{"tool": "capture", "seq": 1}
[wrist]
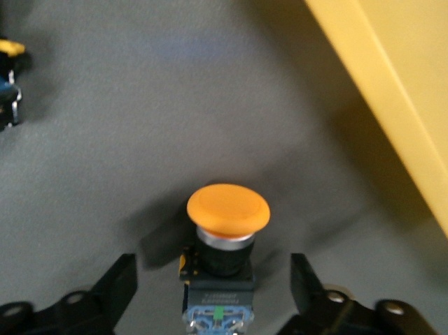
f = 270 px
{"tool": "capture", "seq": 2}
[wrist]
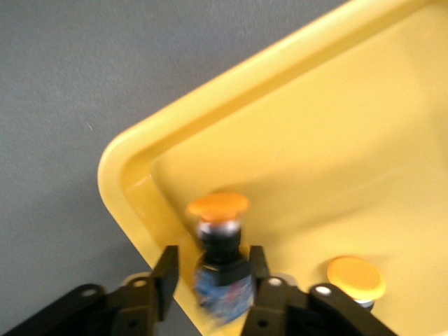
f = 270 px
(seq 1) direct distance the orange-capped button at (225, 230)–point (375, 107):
7.8 cm.
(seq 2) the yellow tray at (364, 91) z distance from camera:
17.6 cm.
